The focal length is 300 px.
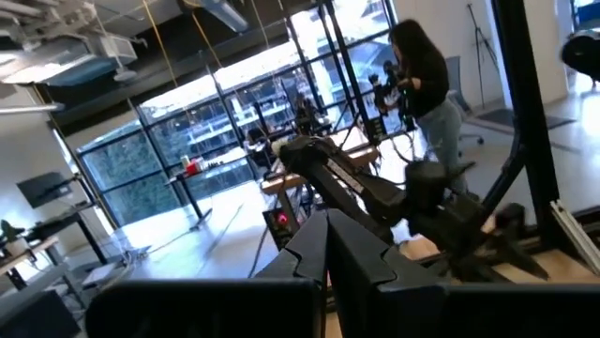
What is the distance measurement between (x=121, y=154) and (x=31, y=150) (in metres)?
0.98

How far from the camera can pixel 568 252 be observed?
567 mm

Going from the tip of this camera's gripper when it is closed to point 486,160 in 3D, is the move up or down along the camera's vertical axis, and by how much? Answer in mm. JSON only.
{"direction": "up", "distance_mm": 137}

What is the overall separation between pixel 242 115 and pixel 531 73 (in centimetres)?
385.1

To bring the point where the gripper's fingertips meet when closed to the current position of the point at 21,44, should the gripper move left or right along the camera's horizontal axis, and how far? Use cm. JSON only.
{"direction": "left", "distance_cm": 273.5}

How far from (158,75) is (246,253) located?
8.861 ft

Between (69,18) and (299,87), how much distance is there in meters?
2.53

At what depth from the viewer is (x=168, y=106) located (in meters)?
4.14

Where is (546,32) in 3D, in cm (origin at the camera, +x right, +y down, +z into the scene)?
(281.3, -160.2, 345.9)

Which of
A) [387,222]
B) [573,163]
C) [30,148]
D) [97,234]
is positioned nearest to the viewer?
[387,222]

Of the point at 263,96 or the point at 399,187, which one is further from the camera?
the point at 263,96

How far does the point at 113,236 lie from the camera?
14.225ft

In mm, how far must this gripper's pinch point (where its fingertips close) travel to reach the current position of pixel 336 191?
543

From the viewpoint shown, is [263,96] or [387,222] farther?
[263,96]

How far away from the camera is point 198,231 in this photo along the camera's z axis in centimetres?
403.4

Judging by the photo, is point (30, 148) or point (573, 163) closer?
point (573, 163)

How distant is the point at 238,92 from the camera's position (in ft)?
13.34

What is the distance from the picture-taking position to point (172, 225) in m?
4.46

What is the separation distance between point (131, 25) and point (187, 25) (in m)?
0.65

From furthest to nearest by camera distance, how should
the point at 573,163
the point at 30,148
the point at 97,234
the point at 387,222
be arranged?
the point at 97,234 → the point at 30,148 → the point at 573,163 → the point at 387,222

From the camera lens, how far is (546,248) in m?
0.60

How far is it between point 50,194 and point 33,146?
85.5 cm

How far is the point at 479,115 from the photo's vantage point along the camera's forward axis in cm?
430.4

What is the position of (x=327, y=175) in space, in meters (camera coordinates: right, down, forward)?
(0.056, 0.008, 0.659)

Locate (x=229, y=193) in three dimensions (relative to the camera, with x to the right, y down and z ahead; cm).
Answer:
(-104.6, 32.0, 436.7)

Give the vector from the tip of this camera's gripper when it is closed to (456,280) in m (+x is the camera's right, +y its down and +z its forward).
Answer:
(0.213, 0.138, 0.326)

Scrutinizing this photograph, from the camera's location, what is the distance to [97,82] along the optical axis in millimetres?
4052
